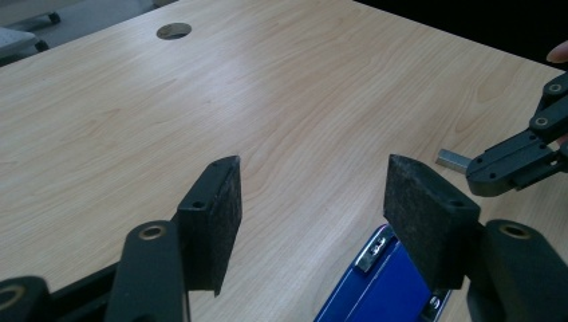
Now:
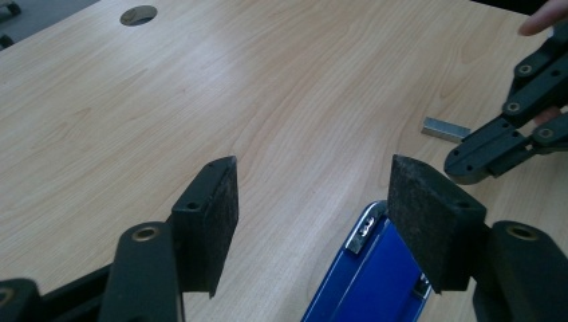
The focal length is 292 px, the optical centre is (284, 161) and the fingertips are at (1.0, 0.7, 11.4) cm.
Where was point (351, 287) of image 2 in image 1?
[359, 304]
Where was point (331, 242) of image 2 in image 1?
[340, 259]
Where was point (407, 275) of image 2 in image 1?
[417, 296]
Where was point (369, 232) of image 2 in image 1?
[379, 252]
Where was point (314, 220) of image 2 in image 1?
[324, 236]
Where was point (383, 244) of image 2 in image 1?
[393, 263]
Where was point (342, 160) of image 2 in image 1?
[356, 181]
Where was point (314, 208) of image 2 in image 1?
[325, 224]
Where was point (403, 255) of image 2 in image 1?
[413, 276]
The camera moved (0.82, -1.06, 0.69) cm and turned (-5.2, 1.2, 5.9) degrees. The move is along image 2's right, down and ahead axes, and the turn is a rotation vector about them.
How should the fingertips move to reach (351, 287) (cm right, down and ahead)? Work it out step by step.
Match in image 1: (359, 304)
Lens distortion: small
Without the rotation = (359, 304) rotated by (5.2, -1.2, -5.9) degrees = (362, 264)
Shift in y = 264 − 287 = -23 px
Pixels from centre = 264 − 161 = 103 px
Depth = (focal length × move down − pixels from centre × move ahead) / shift = (292 × (-1.06) − 103 × 0.69) / (-23) = (-309.52 − 71.07) / (-23) = -380.59 / (-23) = 16.5 cm
Right of the camera = (x − centre x) × depth / focal length = (351 − 284) × 16.5 / 292 = 3.8 cm
Down from the camera = (y − centre y) × depth / focal length = (287 − 161) × 16.5 / 292 = 7.1 cm
From the fingertips = (right, down, depth) − fingertips = (3.8, 7.1, 16.5) − (1.0, 0.7, 11.4) = (2.8, 6.4, 5.1) cm
If I closed now, would that point be between the fingertips? no
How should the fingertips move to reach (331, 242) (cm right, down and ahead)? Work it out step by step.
Match in image 1: (340, 259)
Lens distortion: small
Without the rotation = (340, 259) rotated by (5.2, -1.2, -5.9) degrees = (341, 224)
Shift in y = 224 − 242 = -18 px
Pixels from centre = 224 − 161 = 63 px
Depth = (focal length × move down − pixels from centre × move ahead) / shift = (292 × (-1.06) − 63 × 0.69) / (-18) = (-309.52 − 43.47) / (-18) = -352.99 / (-18) = 19.6 cm
Right of the camera = (x − centre x) × depth / focal length = (331 − 284) × 19.6 / 292 = 3.2 cm
Down from the camera = (y − centre y) × depth / focal length = (242 − 161) × 19.6 / 292 = 5.4 cm
From the fingertips = (right, down, depth) − fingertips = (3.2, 5.4, 19.6) − (1.0, 0.7, 11.4) = (2.2, 4.7, 8.2) cm
If I closed now, would that point be between the fingertips? no
